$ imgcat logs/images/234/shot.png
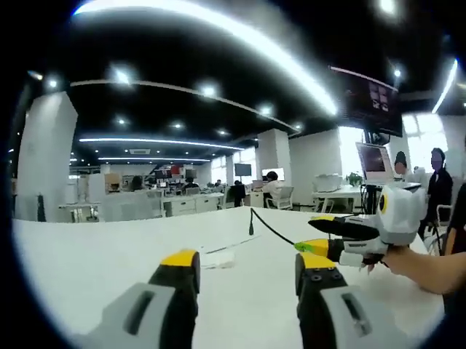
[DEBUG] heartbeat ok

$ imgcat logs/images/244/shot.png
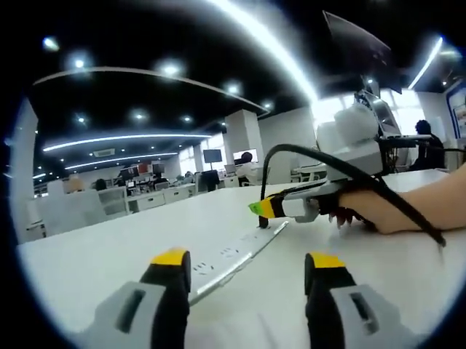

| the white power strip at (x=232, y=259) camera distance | 0.5 ft |
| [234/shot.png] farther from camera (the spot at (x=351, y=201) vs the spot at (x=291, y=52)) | the spot at (x=351, y=201) |
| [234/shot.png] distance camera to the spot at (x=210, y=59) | 6.1 ft |
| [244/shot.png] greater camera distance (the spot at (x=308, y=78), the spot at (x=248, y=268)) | the spot at (x=308, y=78) |
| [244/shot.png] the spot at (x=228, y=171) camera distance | 11.8 ft |
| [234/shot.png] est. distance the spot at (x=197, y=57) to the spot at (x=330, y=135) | 14.6 ft |
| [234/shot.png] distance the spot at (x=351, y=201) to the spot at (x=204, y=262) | 11.4 ft |
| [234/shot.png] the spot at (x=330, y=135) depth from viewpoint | 14.3 ft |
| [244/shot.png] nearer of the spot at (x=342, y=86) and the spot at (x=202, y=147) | the spot at (x=342, y=86) |
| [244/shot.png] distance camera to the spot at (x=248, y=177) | 10.2 ft |
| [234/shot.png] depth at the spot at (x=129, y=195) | 2.7 ft |
